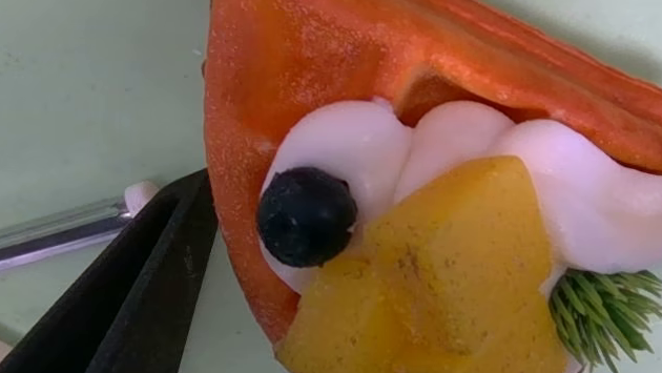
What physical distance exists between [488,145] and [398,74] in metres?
0.016

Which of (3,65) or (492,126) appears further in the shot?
(3,65)

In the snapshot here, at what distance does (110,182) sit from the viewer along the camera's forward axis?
0.480 feet

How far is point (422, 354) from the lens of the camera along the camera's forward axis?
86 millimetres

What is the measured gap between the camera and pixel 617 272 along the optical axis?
0.088m

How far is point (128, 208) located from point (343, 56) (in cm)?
6.4

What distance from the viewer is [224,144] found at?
0.105 m

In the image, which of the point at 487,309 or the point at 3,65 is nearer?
the point at 487,309

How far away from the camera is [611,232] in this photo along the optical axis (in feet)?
0.283

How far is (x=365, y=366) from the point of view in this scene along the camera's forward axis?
0.088 metres

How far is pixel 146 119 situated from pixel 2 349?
63mm

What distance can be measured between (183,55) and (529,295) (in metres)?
0.083

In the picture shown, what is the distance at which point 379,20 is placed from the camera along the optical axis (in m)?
0.095

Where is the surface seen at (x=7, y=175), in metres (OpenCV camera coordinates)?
(-0.066, -0.002, 0.149)

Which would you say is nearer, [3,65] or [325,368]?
[325,368]

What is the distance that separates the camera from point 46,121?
14.4 centimetres

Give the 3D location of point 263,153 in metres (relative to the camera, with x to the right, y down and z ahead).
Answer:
(-0.010, -0.005, 0.104)

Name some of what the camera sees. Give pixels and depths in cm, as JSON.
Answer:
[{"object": "orange crepe wedge", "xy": [327, 20], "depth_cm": 9.6}]
